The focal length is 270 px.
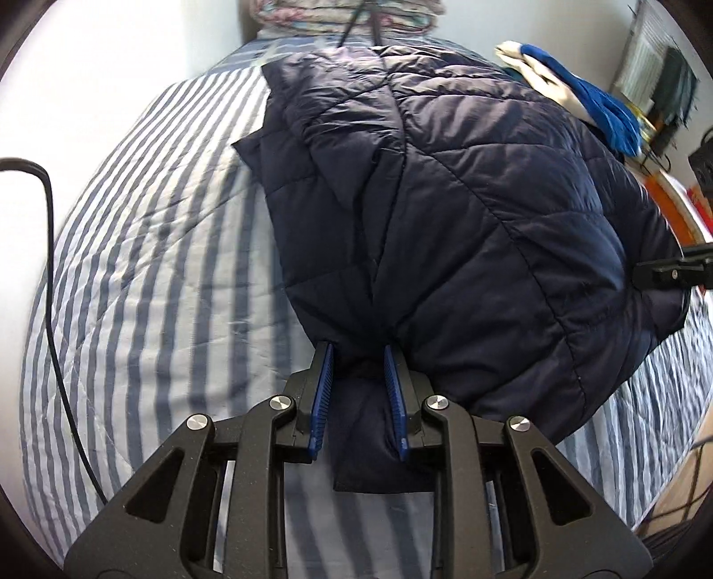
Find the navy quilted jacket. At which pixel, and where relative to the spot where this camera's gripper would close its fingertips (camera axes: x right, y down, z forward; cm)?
(468, 214), offset (3.7, -5.7, -4.6)

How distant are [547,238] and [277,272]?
12.1 cm

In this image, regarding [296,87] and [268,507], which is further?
[296,87]

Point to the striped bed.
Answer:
(147,276)

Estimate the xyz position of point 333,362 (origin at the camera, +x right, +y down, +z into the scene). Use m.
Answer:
(-0.009, 0.032, 0.103)

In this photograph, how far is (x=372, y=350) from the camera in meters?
0.10

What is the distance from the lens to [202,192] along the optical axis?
0.16 meters

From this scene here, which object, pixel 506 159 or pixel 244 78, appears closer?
pixel 506 159

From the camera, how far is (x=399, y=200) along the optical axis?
9.2cm

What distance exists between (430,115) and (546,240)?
0.07 metres

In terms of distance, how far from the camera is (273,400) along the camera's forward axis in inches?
2.85

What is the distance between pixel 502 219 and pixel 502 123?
51 millimetres

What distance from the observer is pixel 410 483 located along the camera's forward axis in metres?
0.08

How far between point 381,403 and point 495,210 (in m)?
0.08

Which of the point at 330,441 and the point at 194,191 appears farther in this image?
the point at 194,191

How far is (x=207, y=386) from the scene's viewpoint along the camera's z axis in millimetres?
104

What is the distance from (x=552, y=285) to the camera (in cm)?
7.5

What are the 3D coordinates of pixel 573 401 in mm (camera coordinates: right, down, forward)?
(74, 41, 66)

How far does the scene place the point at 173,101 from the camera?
267 mm
